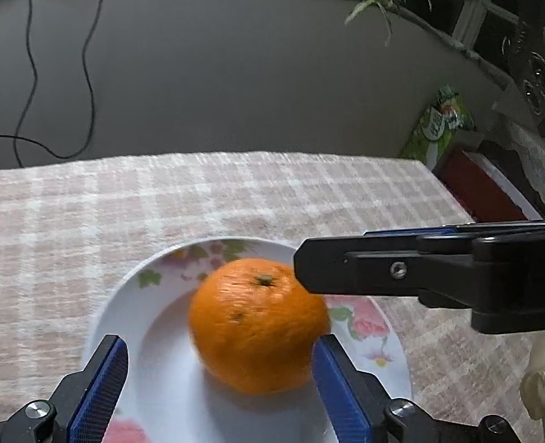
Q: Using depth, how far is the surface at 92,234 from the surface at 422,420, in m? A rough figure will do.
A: approx. 0.24m
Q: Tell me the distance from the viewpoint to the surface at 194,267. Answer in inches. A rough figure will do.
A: approx. 8in
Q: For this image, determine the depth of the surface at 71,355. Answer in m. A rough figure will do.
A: approx. 0.17m
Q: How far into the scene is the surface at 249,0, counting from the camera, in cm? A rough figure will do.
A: approx. 49cm
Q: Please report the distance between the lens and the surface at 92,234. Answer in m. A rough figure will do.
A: approx. 0.23m
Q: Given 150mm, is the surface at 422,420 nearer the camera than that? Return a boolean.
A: true
